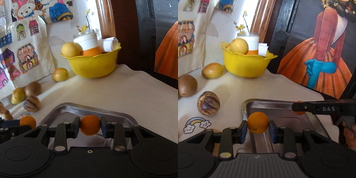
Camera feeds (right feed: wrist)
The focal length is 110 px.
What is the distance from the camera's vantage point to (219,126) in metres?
0.190

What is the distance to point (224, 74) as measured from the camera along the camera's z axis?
0.376 m

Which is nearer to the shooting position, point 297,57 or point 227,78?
point 227,78

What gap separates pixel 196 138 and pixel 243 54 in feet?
0.933

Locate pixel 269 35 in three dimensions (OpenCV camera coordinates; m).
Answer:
(0.020, -0.346, 0.659)

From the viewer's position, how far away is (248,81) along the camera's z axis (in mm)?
384

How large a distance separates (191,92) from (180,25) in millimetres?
175

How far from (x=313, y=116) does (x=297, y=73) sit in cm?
51.9

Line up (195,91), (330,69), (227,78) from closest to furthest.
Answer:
(195,91) < (227,78) < (330,69)

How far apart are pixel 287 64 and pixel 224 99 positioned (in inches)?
22.66

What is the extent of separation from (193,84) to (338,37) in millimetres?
869

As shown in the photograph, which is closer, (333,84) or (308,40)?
(308,40)

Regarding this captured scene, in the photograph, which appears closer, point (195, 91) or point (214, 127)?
point (214, 127)

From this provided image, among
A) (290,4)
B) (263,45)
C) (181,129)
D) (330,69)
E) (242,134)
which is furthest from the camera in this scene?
(330,69)

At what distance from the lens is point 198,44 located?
0.266 m

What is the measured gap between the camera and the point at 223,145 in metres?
0.066

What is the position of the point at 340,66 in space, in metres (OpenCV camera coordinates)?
(0.567, -0.180, 0.694)

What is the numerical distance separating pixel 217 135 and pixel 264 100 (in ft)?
0.672

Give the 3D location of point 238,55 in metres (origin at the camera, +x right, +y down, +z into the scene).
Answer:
(-0.085, -0.103, 0.318)

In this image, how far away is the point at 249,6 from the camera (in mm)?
409

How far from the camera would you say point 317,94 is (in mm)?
488

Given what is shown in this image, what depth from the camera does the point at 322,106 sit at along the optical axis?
15.9 centimetres

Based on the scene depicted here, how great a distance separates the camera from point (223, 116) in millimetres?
216
